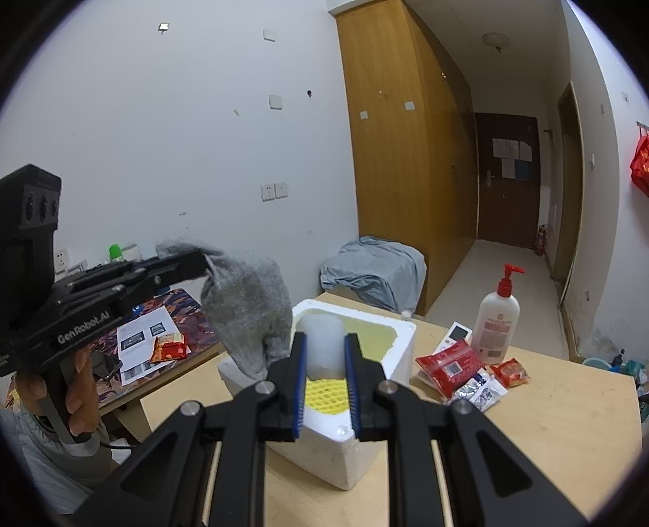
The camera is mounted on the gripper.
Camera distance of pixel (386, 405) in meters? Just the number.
0.07
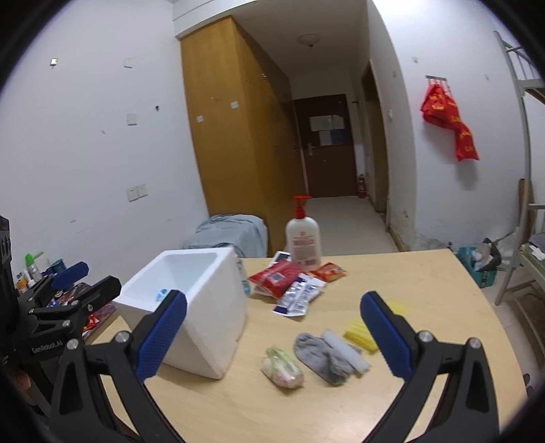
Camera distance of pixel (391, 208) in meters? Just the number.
2.08
